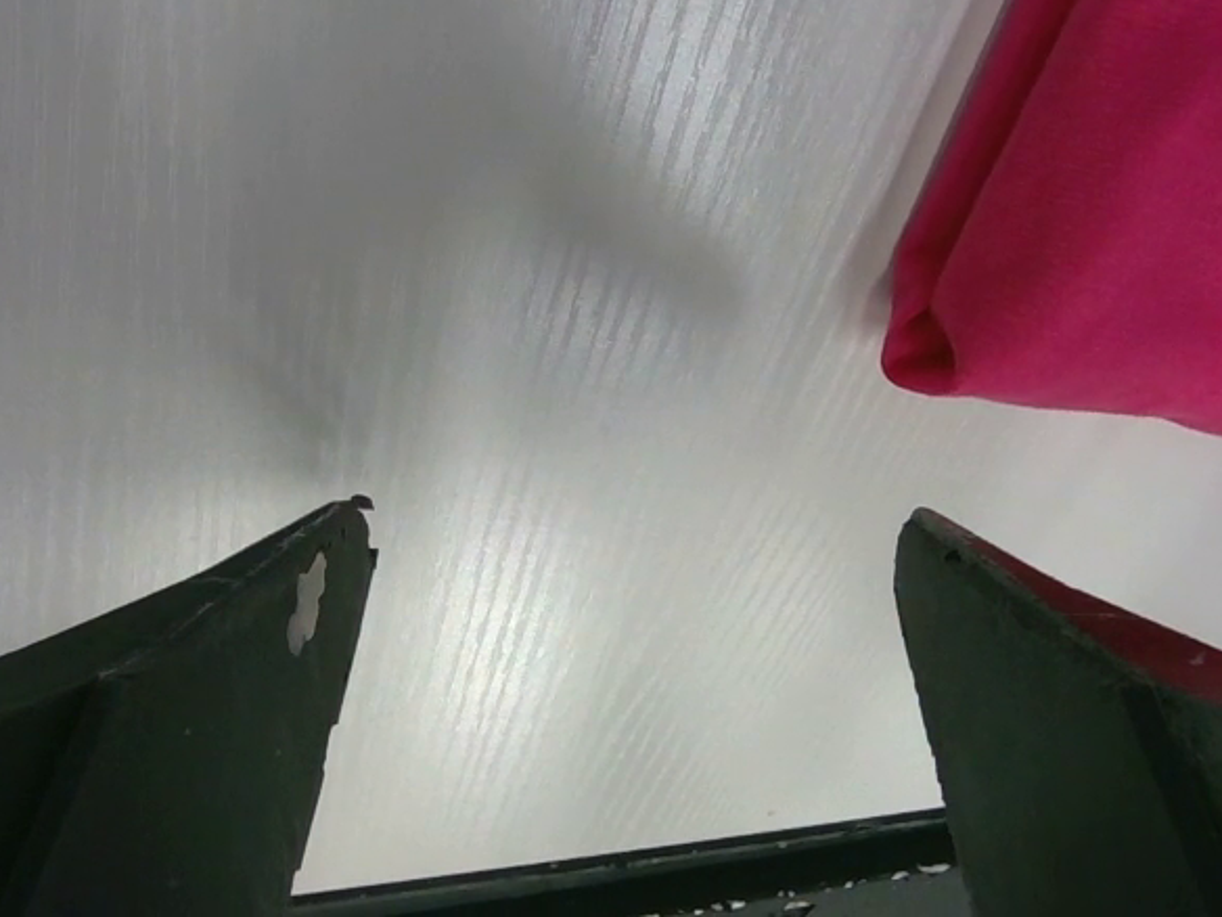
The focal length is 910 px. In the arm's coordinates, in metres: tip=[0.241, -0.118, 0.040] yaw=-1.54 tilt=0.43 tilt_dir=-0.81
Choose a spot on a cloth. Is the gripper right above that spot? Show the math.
Cloth: at (1197, 256)
Spot straight below the gripper: (575, 438)
Gap right in the image: about 0.105 m
Gap up in the image: about 0.036 m
Image right, in the arm's axes = (cos(yaw), sin(yaw)) = (cos(-1.54), sin(-1.54)) = (0.031, -1.000)
Image up, in the arm's axes = (-sin(yaw), cos(yaw)) = (1.000, 0.031)
Move = gap right * image right + gap up * image up = 0.105 * (0.031, -1.000) + 0.036 * (1.000, 0.031) = (0.039, -0.104) m
Target = tip + move = (0.241, -0.118) + (0.039, -0.104) = (0.280, -0.222) m
Distance to move = sqrt(0.039^2 + (-0.104)^2) = 0.111 m
Lined up (within 0.02 m)? 0.111 >= 0.02, so no
